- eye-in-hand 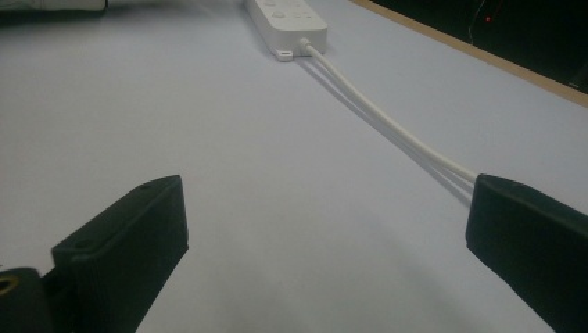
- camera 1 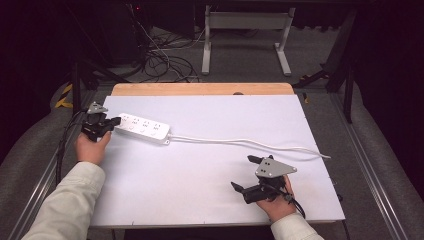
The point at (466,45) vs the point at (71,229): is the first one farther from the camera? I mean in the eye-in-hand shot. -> yes
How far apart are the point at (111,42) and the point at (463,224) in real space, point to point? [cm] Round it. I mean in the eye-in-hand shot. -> about 38 cm
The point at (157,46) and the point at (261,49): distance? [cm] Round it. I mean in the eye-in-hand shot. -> about 12 cm
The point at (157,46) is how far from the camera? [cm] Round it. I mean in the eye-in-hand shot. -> about 33 cm
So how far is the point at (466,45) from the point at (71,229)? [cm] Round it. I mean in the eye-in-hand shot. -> about 51 cm
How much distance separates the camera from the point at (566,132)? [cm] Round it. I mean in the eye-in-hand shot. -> about 29 cm
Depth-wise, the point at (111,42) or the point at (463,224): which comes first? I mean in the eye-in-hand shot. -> the point at (463,224)
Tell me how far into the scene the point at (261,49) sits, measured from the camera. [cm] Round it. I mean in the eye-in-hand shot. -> about 36 cm
